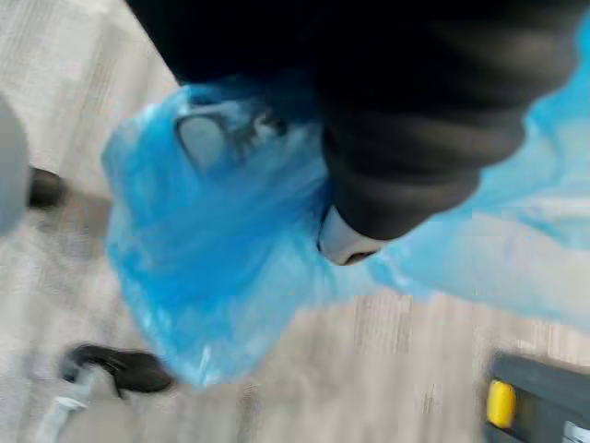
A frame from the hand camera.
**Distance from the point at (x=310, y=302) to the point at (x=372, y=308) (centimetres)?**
63.2

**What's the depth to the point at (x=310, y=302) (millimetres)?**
137

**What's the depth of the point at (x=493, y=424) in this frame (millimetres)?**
841

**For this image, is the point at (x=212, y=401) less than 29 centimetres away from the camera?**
No

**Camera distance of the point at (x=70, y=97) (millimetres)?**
497

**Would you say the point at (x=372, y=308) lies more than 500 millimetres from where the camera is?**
Yes

